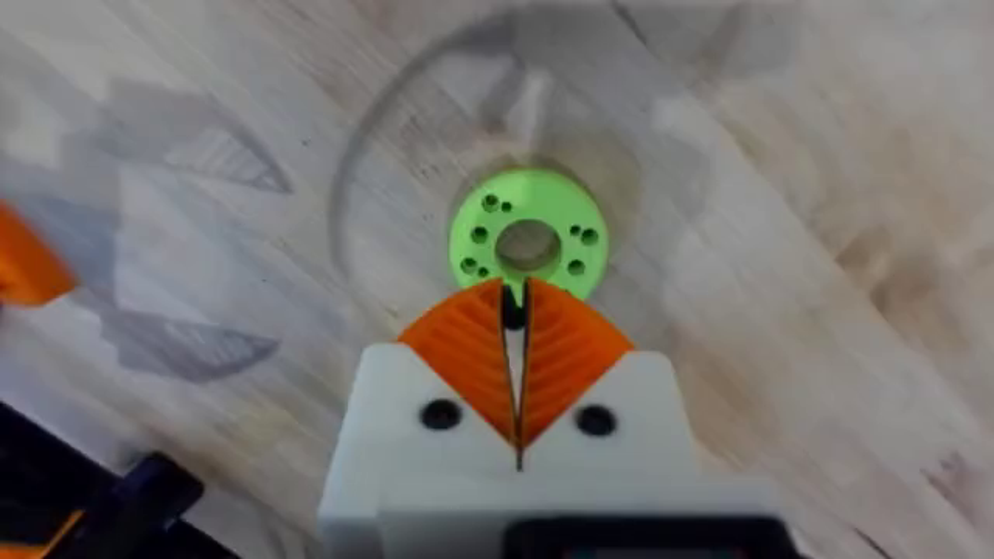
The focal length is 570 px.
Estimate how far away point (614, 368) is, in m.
0.155
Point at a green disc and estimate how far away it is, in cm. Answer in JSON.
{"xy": [525, 194], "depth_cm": 30.5}
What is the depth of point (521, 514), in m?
0.103
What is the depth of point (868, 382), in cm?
36.9
